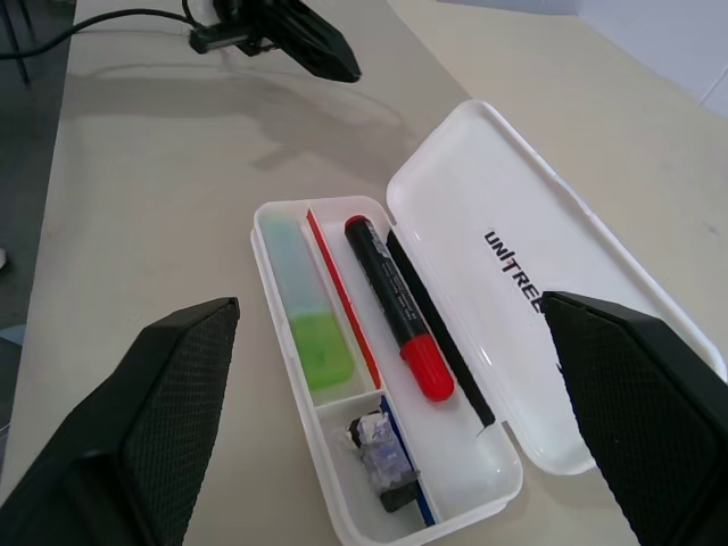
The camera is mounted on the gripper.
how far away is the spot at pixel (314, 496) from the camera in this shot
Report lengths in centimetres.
19.8 centimetres
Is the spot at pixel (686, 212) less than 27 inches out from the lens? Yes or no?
yes
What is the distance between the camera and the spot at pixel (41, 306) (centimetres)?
23.1 centimetres
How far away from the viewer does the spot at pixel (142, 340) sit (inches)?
2.9 inches
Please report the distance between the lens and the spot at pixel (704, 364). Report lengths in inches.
2.6 inches
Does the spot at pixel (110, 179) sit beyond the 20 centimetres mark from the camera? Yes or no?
yes
